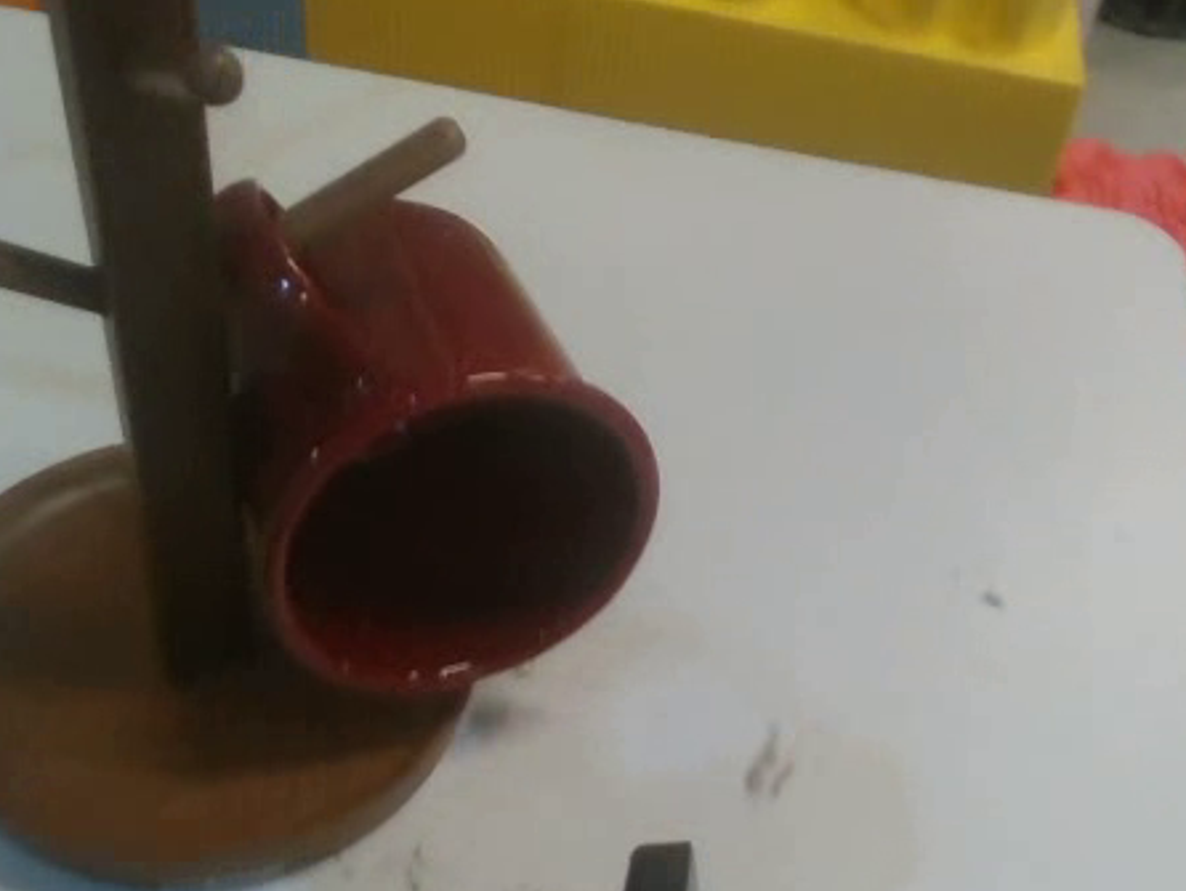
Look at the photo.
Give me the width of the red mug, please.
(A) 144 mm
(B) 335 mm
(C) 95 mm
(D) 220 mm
C

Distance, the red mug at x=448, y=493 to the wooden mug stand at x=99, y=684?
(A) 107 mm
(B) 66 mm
A

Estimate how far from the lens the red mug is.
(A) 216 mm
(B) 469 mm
B

